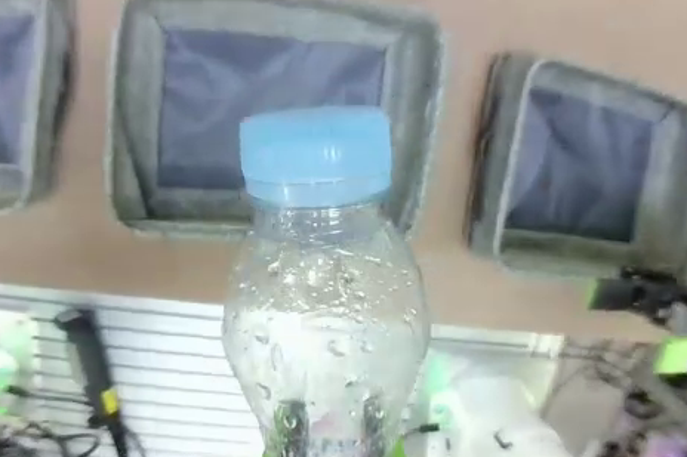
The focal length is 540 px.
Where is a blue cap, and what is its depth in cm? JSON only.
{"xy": [316, 156], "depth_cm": 9.4}
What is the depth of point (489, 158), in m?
0.513
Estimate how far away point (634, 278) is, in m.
0.348
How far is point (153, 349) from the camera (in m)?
0.752
